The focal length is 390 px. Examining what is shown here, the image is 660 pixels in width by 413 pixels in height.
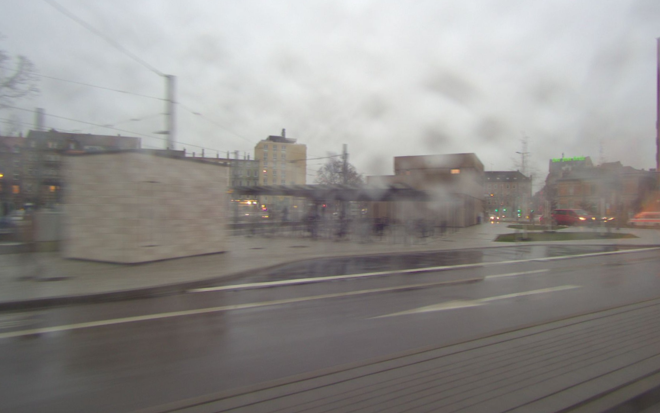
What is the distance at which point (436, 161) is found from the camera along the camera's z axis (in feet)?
143

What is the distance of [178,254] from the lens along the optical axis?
11416 mm

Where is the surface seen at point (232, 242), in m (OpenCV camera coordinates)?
(-4.04, 1.42, 16.17)

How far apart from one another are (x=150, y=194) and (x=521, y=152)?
19.8m

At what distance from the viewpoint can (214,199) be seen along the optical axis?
41.6 feet

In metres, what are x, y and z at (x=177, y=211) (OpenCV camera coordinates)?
(-4.41, 0.14, 11.29)

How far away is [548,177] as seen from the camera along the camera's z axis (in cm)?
3024

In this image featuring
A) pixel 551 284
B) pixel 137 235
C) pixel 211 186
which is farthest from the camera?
pixel 211 186

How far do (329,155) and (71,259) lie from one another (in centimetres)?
784

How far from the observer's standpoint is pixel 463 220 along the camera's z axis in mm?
36490

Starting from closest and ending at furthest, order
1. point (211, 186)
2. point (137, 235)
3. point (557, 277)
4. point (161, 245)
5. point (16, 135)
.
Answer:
point (557, 277)
point (137, 235)
point (161, 245)
point (211, 186)
point (16, 135)

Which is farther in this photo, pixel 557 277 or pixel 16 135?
pixel 16 135

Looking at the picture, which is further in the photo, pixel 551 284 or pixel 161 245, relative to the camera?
pixel 161 245

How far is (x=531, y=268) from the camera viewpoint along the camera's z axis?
380 inches

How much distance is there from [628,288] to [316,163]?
8501mm

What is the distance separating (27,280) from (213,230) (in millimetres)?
5205

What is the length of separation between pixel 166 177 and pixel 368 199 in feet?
91.5

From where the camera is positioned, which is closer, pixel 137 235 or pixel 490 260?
pixel 137 235

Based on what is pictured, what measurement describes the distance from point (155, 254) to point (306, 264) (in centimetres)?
443

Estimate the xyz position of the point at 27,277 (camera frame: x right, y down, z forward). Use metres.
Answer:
(-6.31, 1.41, 8.22)

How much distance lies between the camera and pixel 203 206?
40.2 feet

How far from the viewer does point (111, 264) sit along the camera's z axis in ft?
32.7

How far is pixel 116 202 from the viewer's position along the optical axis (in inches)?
399
